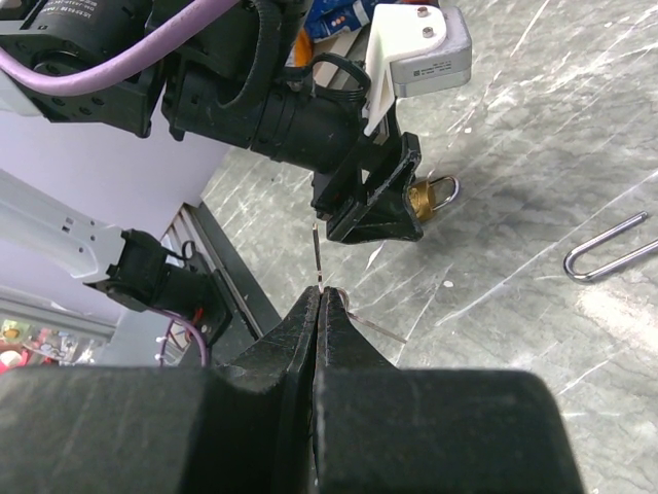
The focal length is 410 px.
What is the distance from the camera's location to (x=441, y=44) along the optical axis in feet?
0.650

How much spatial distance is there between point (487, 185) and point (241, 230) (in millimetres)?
382

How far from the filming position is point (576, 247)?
249 mm

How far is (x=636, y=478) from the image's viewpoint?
0.190 metres

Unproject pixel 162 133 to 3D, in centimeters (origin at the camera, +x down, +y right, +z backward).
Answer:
(-20.5, -31.9, -73.8)

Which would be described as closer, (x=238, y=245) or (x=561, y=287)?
(x=561, y=287)

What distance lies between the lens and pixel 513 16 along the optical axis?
373 mm

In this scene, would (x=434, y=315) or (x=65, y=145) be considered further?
(x=65, y=145)

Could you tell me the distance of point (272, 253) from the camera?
0.506m

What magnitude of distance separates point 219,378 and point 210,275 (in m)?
0.587

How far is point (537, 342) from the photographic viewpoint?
24.5 centimetres

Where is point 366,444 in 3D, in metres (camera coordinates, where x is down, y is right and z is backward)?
(0.015, 0.002, -0.030)

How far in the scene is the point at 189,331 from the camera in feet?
1.828

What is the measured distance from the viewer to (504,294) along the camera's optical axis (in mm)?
272

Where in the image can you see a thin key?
[318,256]

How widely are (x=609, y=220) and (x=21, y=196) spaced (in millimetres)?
496

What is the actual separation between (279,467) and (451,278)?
0.261m

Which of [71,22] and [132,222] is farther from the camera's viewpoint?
[132,222]
